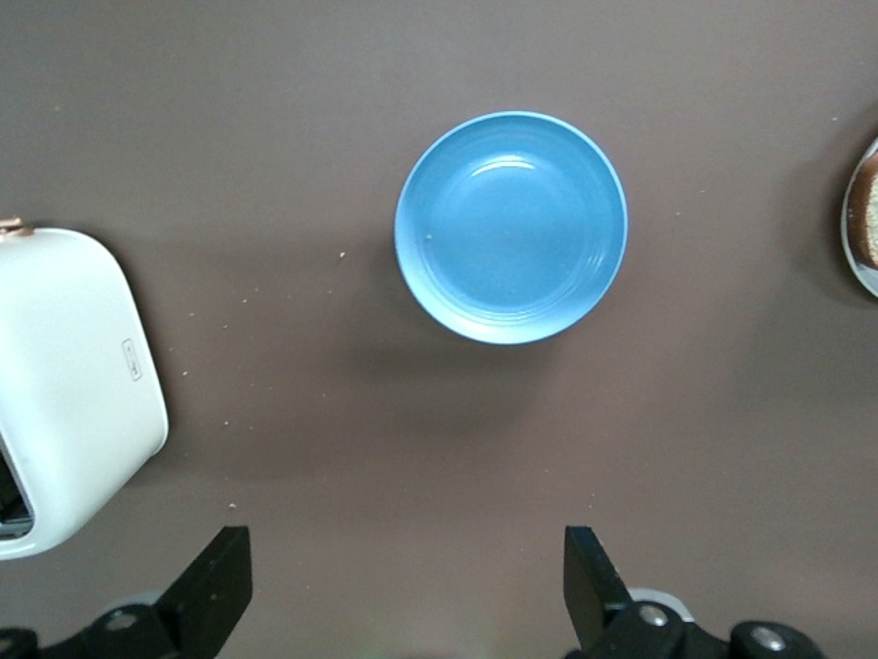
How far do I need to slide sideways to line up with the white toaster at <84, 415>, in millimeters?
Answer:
264 millimeters left.
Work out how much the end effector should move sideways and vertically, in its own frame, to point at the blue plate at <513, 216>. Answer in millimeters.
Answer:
71 millimeters right, 139 millimeters up.
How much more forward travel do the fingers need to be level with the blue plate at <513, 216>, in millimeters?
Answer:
316 millimeters.
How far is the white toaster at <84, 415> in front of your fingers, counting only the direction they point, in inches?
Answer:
9.3 inches.
